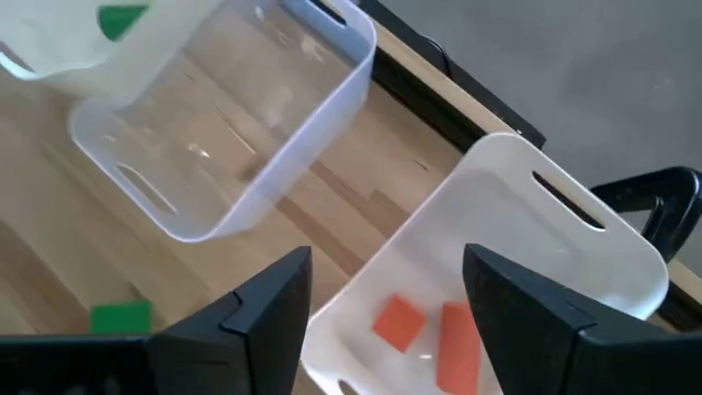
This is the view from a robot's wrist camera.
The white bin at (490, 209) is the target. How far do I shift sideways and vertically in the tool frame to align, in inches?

Move 3.9 inches right and 2.2 inches down.

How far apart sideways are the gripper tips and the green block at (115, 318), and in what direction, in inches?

It comes to 7.9 inches left.

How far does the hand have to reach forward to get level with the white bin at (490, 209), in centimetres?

That'd be 17.4 centimetres.

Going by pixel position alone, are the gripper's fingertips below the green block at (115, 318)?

No.

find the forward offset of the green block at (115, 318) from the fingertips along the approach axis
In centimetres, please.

Around 13.0 centimetres to go.

